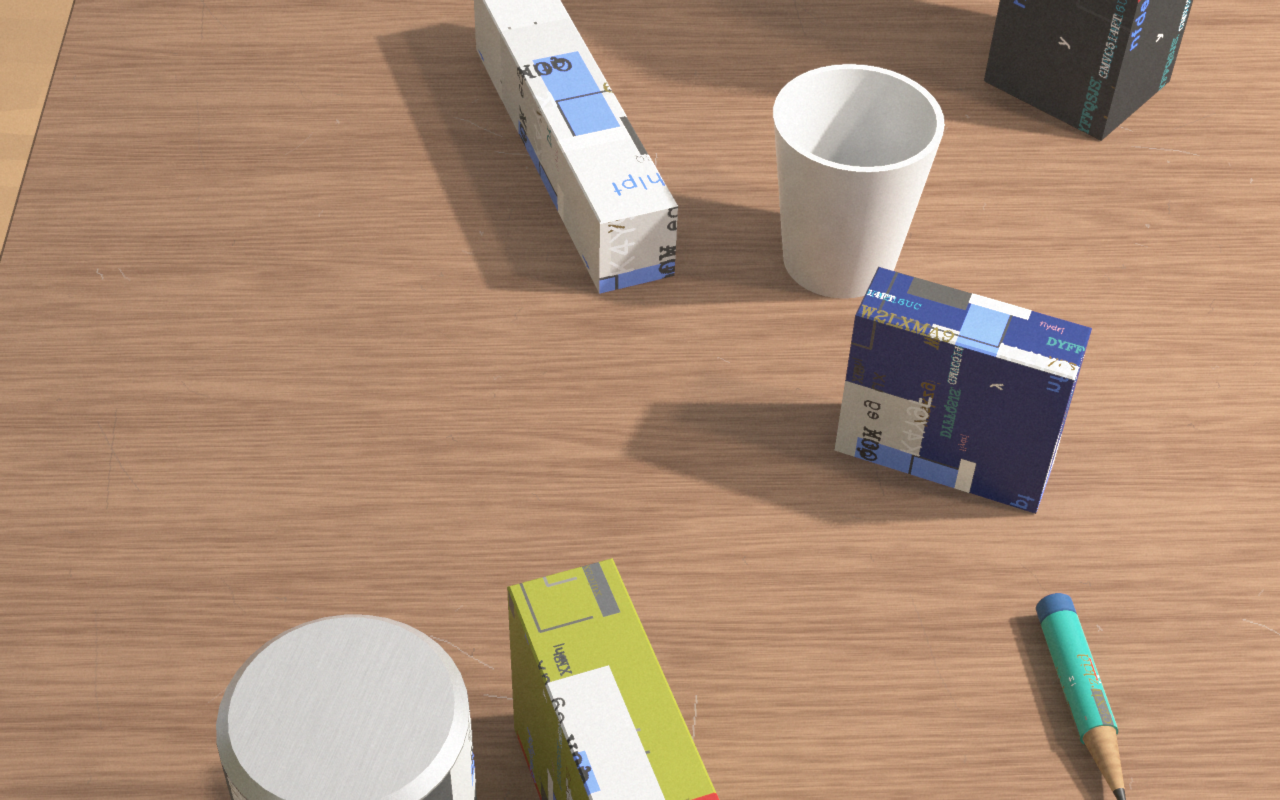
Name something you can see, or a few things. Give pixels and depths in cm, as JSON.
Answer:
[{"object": "cup", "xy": [846, 201], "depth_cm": 76.7}]

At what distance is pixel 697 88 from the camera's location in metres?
0.920

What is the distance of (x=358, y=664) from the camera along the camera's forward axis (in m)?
0.548

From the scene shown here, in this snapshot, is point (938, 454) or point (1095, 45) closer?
point (938, 454)

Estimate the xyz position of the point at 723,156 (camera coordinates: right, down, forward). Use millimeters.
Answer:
(40, -117, 885)

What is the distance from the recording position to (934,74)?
93.3 cm

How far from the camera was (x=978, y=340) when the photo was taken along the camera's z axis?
690 millimetres

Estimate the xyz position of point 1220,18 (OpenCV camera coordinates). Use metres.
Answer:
(0.308, -0.202, 0.971)

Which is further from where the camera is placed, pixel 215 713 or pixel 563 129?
pixel 563 129

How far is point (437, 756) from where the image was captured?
20.77 inches

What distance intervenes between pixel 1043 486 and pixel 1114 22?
0.255 metres

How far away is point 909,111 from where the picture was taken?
798 millimetres

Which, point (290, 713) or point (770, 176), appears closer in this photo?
point (290, 713)

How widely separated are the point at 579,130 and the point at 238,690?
365mm

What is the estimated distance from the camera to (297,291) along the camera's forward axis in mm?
815

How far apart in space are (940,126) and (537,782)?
32.6cm

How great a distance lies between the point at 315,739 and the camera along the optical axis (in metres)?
0.530

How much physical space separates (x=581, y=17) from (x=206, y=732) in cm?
45.6
